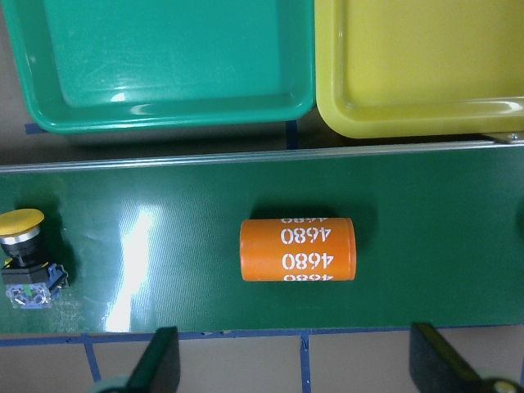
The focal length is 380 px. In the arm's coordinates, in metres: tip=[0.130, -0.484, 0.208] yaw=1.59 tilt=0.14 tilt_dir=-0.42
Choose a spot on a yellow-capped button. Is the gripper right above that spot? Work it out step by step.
Yellow-capped button: pixel (19, 221)
Spot straight below the gripper: (290, 241)
Error right in the image ≈ -0.203 m
Error up in the image ≈ 0.012 m
Image right, in the arm's axes = (cos(yaw), sin(yaw)) = (cos(1.59), sin(1.59)) = (-0.019, 1.000)
Image up, in the arm's axes = (-sin(yaw), cos(yaw)) = (-1.000, -0.019)
Move = error right · image right + error up · image up = -0.203 · (-0.019, 1.000) + 0.012 · (-1.000, -0.019) = (-0.008, -0.203) m
Goal = tip + move = (0.130, -0.484) + (-0.008, -0.203) = (0.122, -0.687) m
Length of the move = √((-0.008)² + (-0.203)²) = 0.203 m
Lined up (within 0.02 m)? 0.203 ≥ 0.02, so no
